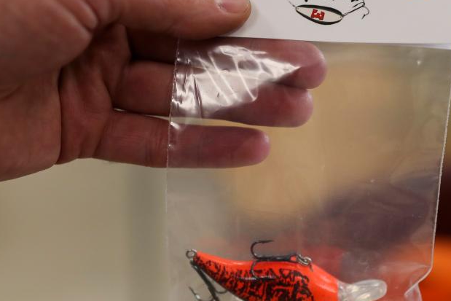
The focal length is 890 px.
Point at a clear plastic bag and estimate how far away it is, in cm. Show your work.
Location: (308, 172)
Edge pixels: (168, 152), (437, 189)
Size in the image = √((437 − 168)² + (189 − 152)²) = 272 px
Real size ≈ 10.4 cm
Distance = focal length × real size / size in the image = 890 × 10.4 / 272 = 34.0 cm
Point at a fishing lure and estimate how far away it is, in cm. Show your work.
Location: (283, 284)
Edge pixels: (192, 267), (385, 294)
Size in the image = √((385 − 192)² + (294 − 267)²) = 195 px
Real size ≈ 7.0 cm
Distance = focal length × real size / size in the image = 890 × 7.0 / 195 = 31.9 cm
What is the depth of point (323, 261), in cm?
33.2
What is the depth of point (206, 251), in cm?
33.8
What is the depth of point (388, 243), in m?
0.331
